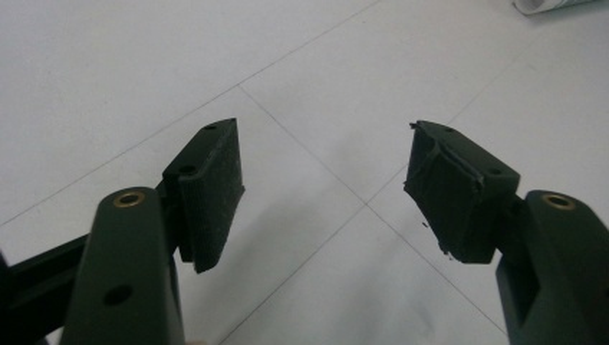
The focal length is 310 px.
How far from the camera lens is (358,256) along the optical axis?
0.423ft

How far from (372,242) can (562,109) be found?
0.451ft

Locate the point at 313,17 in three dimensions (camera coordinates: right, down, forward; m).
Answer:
(0.006, -0.099, 0.200)

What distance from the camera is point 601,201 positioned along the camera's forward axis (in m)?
0.147

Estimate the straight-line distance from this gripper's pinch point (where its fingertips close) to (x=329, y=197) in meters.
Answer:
0.037

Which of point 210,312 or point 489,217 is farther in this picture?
point 210,312

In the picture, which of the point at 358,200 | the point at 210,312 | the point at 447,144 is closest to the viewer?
the point at 447,144

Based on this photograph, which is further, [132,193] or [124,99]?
[124,99]

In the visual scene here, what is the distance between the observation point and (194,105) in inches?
6.34

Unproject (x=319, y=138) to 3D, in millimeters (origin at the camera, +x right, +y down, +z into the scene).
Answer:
(7, -17, 156)

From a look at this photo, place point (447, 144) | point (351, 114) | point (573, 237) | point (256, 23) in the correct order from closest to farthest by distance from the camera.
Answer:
point (573, 237) → point (447, 144) → point (351, 114) → point (256, 23)

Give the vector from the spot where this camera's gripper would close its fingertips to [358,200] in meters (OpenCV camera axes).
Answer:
(0.020, 0.017, 0.033)

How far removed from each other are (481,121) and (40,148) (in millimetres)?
219

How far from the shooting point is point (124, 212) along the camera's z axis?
71mm

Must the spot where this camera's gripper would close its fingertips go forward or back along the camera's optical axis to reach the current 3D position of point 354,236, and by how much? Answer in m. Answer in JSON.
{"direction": "forward", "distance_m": 0.025}

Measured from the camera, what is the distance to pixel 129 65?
0.171 m

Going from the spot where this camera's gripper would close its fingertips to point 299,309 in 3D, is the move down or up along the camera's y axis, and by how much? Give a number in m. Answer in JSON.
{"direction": "down", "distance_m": 0.057}

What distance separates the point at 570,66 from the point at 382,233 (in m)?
0.168

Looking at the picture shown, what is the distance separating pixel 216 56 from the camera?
17.9 cm

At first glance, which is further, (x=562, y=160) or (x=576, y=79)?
(x=576, y=79)

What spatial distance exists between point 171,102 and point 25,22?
0.110 metres

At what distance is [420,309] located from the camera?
0.120m

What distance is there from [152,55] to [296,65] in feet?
0.269

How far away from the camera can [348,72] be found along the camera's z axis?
0.585 ft

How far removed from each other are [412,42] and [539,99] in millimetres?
79

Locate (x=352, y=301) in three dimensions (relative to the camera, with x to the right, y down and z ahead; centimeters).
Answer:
(1.9, 5.0, 12.0)

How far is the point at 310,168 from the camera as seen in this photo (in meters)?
0.147
